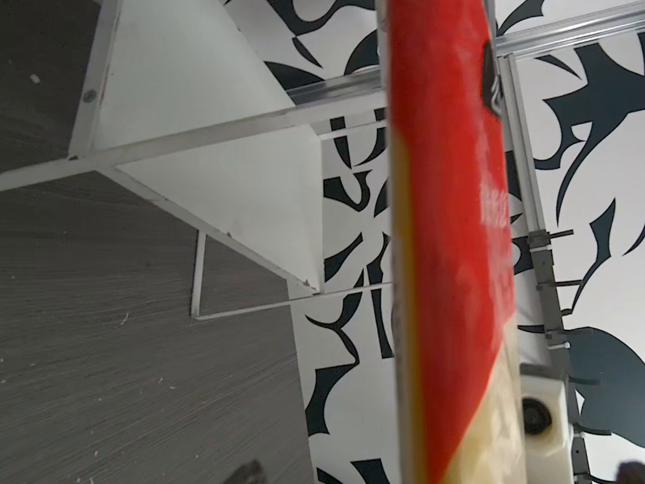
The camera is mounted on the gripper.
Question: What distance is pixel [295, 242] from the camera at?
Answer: Somewhere near 466 millimetres.

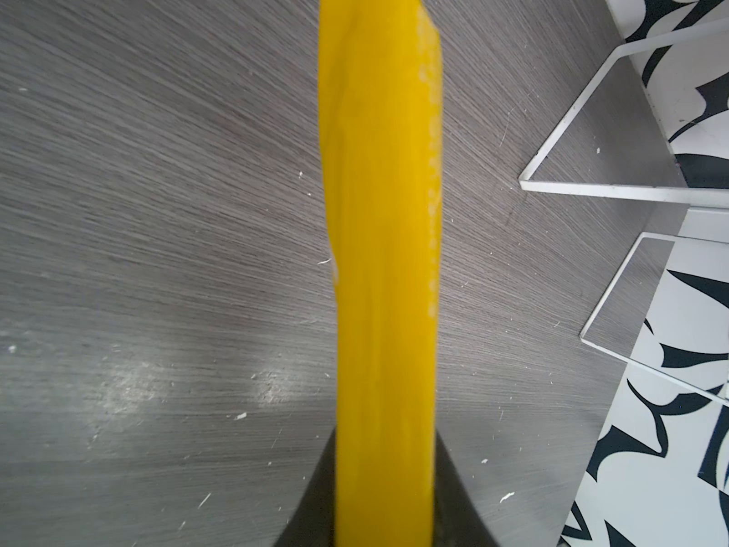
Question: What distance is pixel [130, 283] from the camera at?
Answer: Somewhere near 165 millimetres.

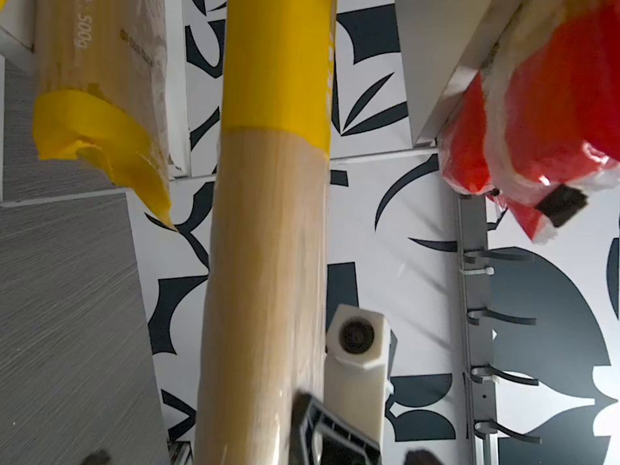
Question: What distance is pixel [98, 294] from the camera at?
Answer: Somewhere near 462 millimetres.

